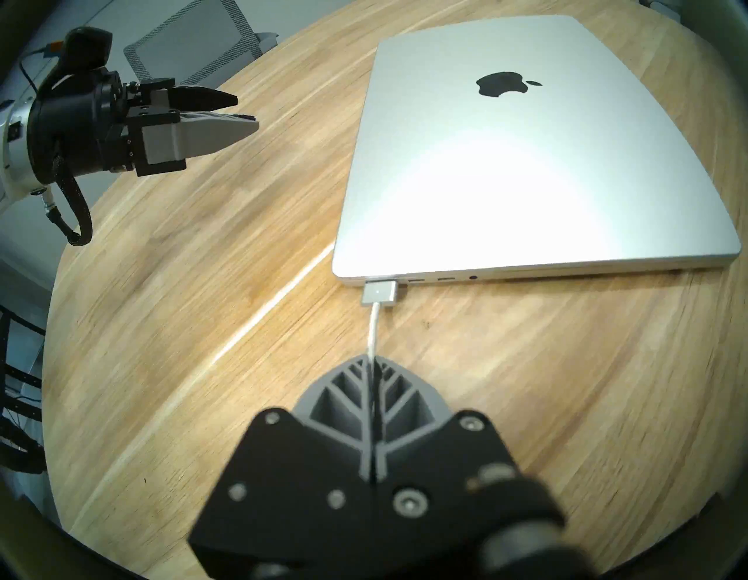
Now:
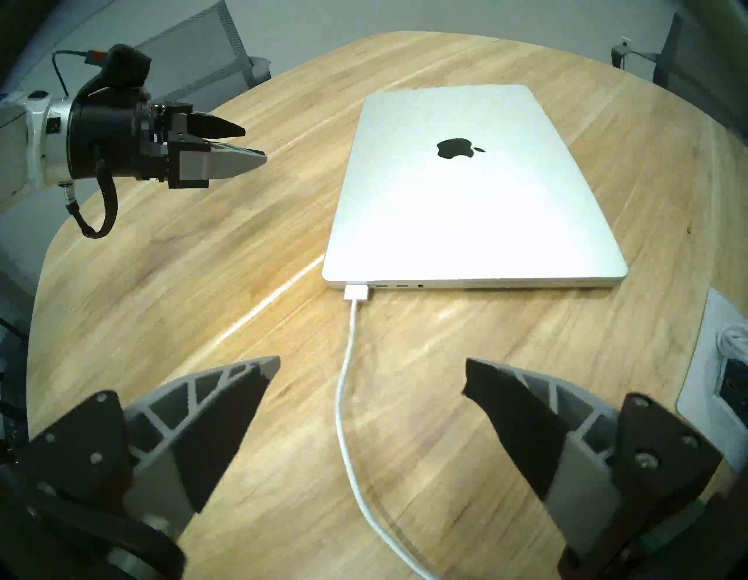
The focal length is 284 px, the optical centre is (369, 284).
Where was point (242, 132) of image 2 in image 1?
[234, 101]
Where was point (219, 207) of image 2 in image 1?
[218, 192]
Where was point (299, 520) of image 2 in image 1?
out of view
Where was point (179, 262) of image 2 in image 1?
[175, 262]
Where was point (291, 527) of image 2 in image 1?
out of view
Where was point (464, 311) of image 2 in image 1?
[541, 309]
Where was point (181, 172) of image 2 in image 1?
[148, 153]
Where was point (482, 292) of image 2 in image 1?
[565, 281]
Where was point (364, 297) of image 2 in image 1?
[390, 298]
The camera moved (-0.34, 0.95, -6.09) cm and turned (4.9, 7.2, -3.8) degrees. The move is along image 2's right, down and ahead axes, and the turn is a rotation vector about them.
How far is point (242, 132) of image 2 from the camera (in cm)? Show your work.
Match in image 1: (234, 101)
Lens distortion: too large to triangulate
Estimated depth ~ 31.0 cm
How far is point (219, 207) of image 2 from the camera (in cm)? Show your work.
Match in image 1: (218, 192)
Lens distortion: too large to triangulate
Estimated depth ~ 31.5 cm
